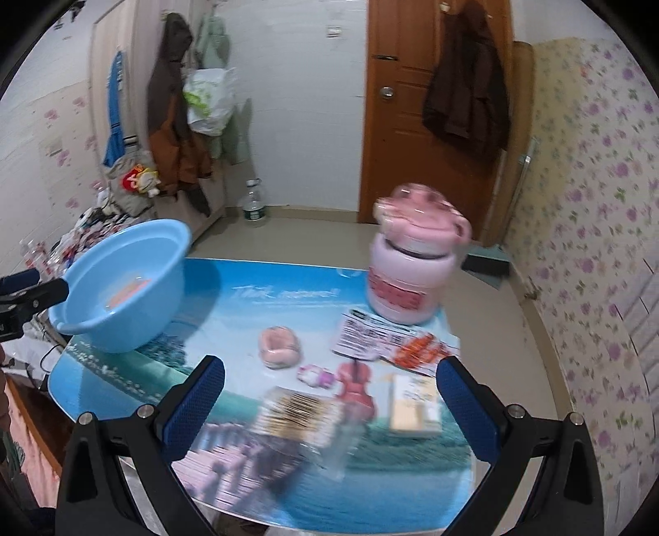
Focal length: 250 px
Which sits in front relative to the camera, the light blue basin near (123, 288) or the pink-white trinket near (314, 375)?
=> the pink-white trinket
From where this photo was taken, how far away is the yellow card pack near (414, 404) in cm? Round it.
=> 20 cm
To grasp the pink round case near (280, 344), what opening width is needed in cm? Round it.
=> 4 cm
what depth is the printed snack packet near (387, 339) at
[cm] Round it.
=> 29 cm
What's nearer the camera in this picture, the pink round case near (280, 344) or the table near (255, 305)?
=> the pink round case
